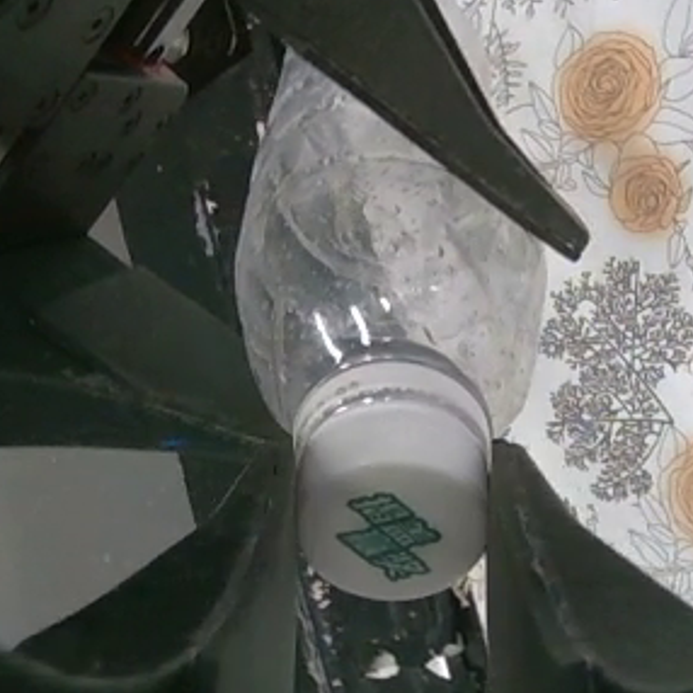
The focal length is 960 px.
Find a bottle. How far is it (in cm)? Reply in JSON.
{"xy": [391, 294], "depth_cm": 16.0}
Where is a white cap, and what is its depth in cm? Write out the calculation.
Position in the image: (391, 427)
Edges: (391, 359), (391, 599)
Apparent span = 599 - 359 = 240 px
Physical span ≈ 3.6 cm
Distance from the camera = focal length · physical span / apparent span = 960 · 3.6 / 240 = 14.4 cm
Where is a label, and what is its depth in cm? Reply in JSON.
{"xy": [391, 536], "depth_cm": 13.8}
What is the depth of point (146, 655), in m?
0.069
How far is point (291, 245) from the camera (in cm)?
17.4
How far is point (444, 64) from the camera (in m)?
0.144
